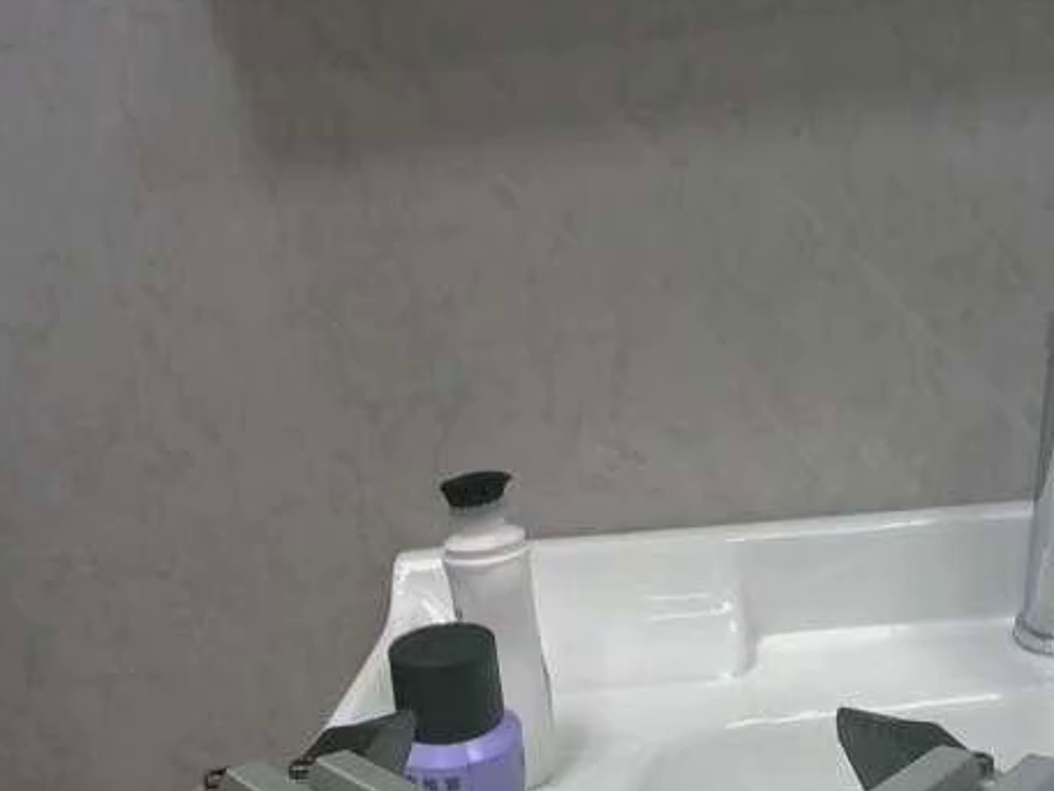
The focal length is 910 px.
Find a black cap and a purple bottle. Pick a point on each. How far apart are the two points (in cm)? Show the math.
Black cap: at (447, 674), depth ≈ 26.9 cm
Purple bottle: at (468, 759), depth ≈ 27.2 cm
Gap across the image ≈ 2.7 cm
Depth gap = 27.2 - 26.9 = 0.3 cm
Total distance = √(gap across the image² + depth gap²) = √(2.7² + 0.3²) = 2.7 cm
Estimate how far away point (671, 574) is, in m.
0.542
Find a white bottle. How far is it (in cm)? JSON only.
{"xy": [488, 553], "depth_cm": 38.9}
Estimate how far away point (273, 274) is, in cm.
53.3
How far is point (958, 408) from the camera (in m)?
0.546
